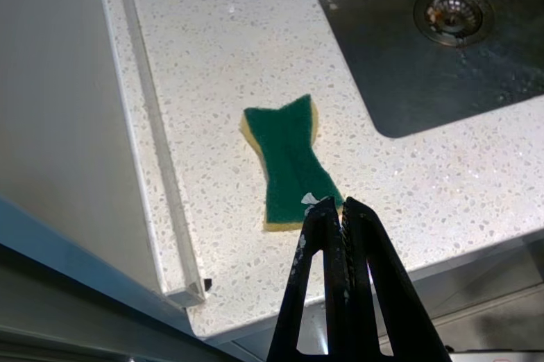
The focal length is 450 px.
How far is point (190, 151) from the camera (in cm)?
34.5
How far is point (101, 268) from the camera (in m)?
0.200
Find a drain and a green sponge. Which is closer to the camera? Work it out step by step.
Drain: pixel (453, 10), depth ≈ 66.9 cm
Green sponge: pixel (277, 130), depth ≈ 34.0 cm
Depths: 34.0 < 66.9
Closer: green sponge
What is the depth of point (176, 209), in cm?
30.8
